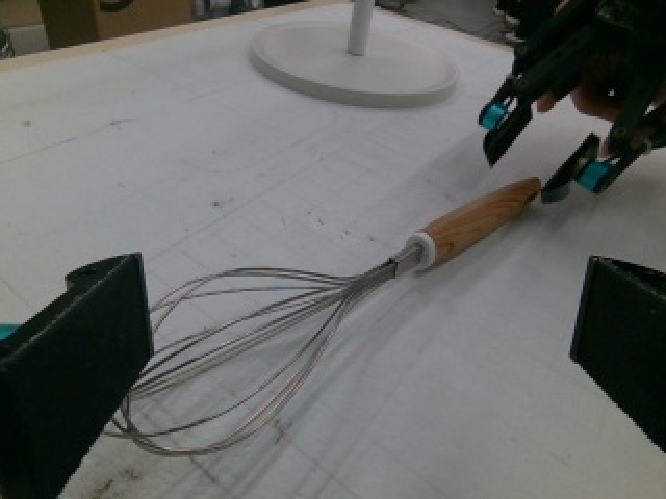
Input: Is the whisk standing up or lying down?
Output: lying down
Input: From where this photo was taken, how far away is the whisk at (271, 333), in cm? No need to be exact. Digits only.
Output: 19
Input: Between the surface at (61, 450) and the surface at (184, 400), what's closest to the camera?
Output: surface at (61, 450)
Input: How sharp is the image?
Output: a bit soft and grainy
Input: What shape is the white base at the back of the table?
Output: The white base is a flat, round disc.
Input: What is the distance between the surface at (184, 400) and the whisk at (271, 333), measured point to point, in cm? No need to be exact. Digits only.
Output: 4
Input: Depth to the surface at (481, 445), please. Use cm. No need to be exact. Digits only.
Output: 17
